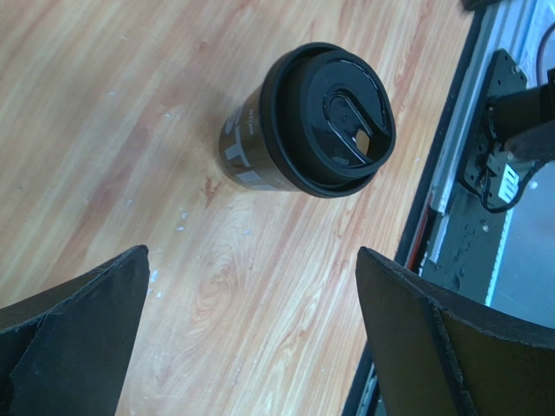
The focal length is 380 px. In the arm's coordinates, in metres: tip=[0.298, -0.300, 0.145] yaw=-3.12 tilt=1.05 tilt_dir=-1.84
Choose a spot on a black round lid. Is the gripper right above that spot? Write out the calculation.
Black round lid: at (330, 109)
Going straight down, the gripper lands at: (168, 255)
Gap right in the image ≈ 0.059 m
Gap up in the image ≈ 0.080 m
Image right, in the arm's axes = (cos(yaw), sin(yaw)) = (cos(-3.12), sin(-3.12)) = (-1.000, -0.022)
Image up, in the arm's axes = (-sin(yaw), cos(yaw)) = (0.022, -1.000)
Move = gap right × image right + gap up × image up = 0.059 × (-1.000, -0.022) + 0.080 × (0.022, -1.000) = (-0.057, -0.081) m
Goal = tip + move = (0.298, -0.300) + (-0.057, -0.081) = (0.241, -0.381) m
Length of the move = √((-0.057)² + (-0.081)²) = 0.099 m
Lined up (within 0.02 m)? 0.099 ≥ 0.02, so no
